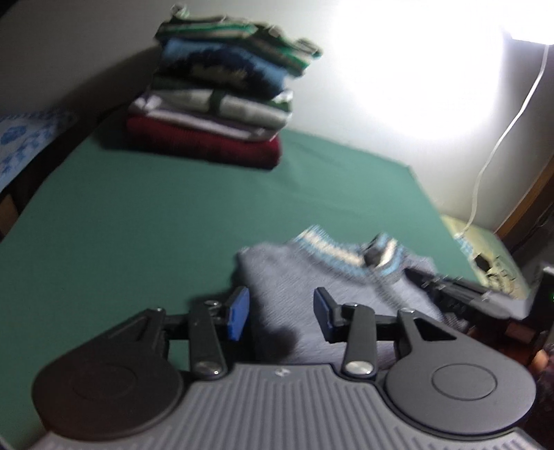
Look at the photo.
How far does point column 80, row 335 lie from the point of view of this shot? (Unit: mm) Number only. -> 145
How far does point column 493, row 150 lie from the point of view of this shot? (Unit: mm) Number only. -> 775
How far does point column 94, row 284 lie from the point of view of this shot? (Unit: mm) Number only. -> 182
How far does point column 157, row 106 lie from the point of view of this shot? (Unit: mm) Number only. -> 316
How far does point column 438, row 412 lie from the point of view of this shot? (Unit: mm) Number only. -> 40
